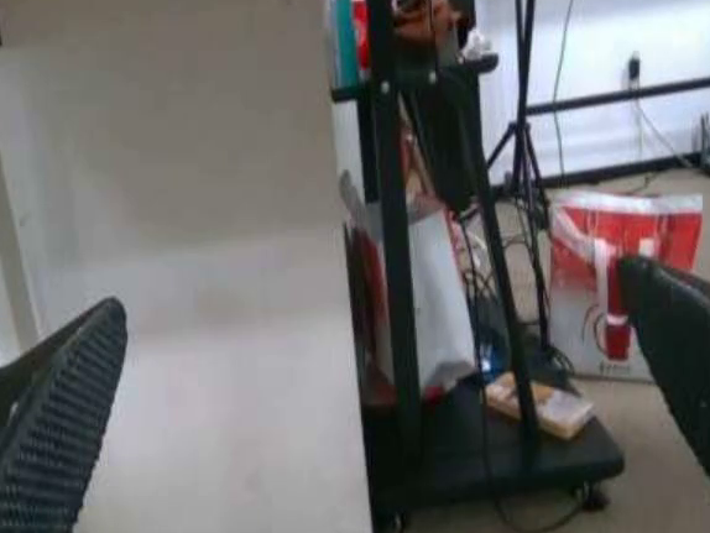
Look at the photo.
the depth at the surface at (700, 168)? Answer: 300.6 cm.
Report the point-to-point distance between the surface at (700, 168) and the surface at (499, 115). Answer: 100.0 cm.
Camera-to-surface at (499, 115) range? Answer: 295.0 cm.
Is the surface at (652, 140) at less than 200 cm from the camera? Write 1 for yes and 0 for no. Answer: 0
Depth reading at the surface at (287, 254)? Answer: 86.5 cm.
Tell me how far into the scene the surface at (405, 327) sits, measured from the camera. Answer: 103.4 cm.
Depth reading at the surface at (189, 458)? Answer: 91.8 cm.
